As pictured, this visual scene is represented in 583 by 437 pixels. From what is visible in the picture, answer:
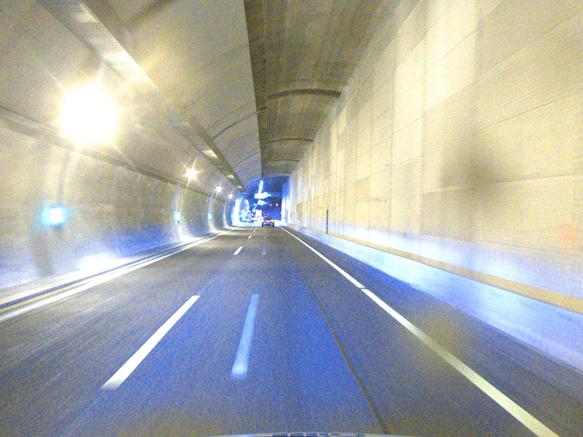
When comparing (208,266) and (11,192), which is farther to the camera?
(208,266)

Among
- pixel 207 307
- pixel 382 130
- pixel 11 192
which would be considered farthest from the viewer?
pixel 382 130

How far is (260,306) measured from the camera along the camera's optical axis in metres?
9.81

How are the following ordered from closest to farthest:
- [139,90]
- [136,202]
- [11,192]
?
[11,192] → [139,90] → [136,202]

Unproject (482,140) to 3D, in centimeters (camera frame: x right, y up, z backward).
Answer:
(364, 142, -1120)

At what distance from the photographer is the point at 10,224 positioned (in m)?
12.2

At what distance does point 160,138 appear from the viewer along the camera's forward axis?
77.8ft

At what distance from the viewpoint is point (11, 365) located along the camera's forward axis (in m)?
5.94

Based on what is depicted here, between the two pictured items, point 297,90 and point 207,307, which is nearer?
point 207,307

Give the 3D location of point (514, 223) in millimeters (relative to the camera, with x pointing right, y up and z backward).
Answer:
(3652, -84, -9667)

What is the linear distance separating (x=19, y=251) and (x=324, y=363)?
8.81m

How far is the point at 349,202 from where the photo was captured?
30.0m

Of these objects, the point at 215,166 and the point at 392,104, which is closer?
the point at 392,104

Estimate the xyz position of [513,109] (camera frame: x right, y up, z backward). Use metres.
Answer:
(3.68, 1.73, -9.76)

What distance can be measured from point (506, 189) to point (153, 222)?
19.9 m

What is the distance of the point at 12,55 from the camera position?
34.3 ft

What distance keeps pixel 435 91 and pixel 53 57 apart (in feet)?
28.8

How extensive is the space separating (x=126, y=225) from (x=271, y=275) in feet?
30.2

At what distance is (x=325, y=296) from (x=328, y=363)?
4.97m

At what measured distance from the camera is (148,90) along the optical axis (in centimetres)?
1735

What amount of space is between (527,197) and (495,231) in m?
1.38

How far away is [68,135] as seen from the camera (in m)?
14.5

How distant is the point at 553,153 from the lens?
8356 millimetres
